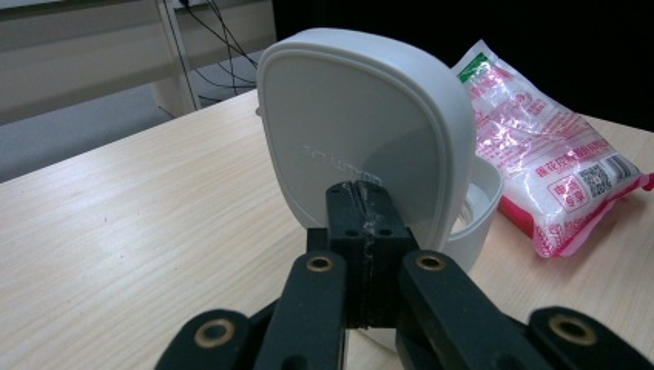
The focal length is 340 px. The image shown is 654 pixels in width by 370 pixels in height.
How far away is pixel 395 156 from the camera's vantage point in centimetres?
8.6

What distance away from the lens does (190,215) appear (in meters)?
0.30

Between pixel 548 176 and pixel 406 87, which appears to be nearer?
pixel 406 87

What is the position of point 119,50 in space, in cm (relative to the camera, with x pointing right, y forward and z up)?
(-86.2, 138.1, 56.2)

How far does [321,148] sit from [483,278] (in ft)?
0.63

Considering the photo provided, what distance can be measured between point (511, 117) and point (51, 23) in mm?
1563

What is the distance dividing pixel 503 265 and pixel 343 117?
0.705 ft

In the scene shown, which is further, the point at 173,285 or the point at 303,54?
the point at 173,285

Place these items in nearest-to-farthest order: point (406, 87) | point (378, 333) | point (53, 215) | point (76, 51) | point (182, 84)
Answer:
1. point (406, 87)
2. point (378, 333)
3. point (53, 215)
4. point (76, 51)
5. point (182, 84)

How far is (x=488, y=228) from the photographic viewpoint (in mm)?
153

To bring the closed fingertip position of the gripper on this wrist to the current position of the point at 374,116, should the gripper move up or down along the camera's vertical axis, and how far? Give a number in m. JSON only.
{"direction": "up", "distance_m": 0.025}

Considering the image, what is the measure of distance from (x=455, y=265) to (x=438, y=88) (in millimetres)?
39

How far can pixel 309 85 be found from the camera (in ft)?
0.30

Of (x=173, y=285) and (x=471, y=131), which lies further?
(x=173, y=285)

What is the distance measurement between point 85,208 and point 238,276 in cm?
18.2

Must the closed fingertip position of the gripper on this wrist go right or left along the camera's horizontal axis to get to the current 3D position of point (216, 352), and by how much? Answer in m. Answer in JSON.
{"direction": "left", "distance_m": 0.027}

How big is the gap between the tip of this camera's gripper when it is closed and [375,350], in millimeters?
128

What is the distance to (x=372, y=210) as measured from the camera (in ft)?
0.29

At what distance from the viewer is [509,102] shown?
12.70 inches

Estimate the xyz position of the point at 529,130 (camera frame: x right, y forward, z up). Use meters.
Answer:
(0.183, 0.300, 0.050)

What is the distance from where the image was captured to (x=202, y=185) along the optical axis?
0.34 meters

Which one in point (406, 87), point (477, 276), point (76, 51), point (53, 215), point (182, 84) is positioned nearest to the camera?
point (406, 87)

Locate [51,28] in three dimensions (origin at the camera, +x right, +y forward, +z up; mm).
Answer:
(-1003, 1212, 572)

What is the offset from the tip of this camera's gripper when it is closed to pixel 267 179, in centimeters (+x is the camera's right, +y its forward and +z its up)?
(-7.0, 22.6, 1.3)

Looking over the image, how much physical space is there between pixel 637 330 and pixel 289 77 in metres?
0.26

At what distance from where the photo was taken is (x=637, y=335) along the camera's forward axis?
0.20 metres

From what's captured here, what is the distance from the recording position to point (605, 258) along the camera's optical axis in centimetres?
24.8
